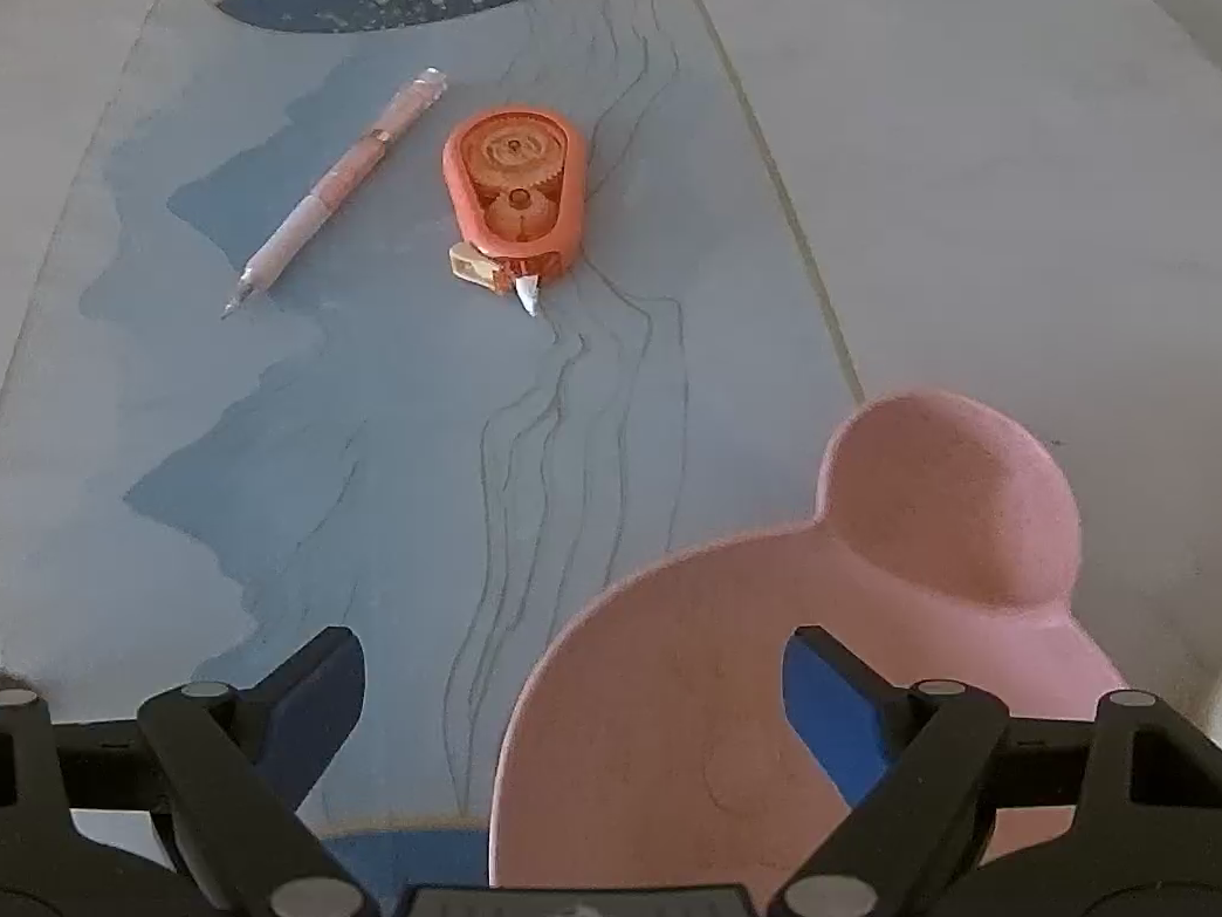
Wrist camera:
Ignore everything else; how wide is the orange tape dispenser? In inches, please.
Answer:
Approximately 1.7 inches
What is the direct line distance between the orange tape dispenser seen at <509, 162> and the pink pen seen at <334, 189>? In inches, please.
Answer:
Approximately 2.6 inches
